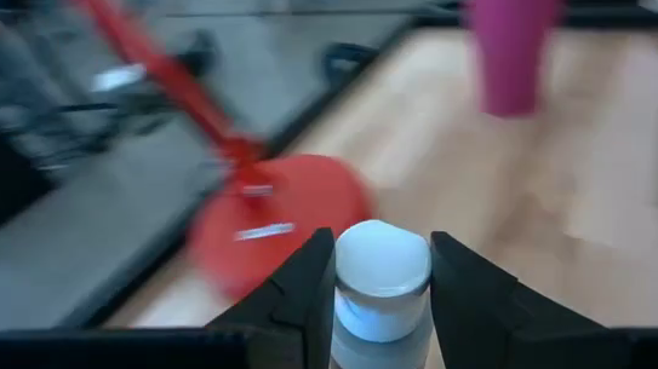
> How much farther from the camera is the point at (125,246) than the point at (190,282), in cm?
approx. 141.9 cm
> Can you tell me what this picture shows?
A robot gripper with black fingers holds a white-topped cylindrical object over a pale wooden table, with a round red base and a pink object blurred in the background.
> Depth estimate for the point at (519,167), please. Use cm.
approx. 31.8 cm
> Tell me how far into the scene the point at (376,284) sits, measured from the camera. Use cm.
approx. 9.8 cm
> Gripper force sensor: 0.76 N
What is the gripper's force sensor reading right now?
The gripper force sensor reads 0.76 N.
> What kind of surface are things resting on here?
A light wooden tabletop
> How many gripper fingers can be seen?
Two
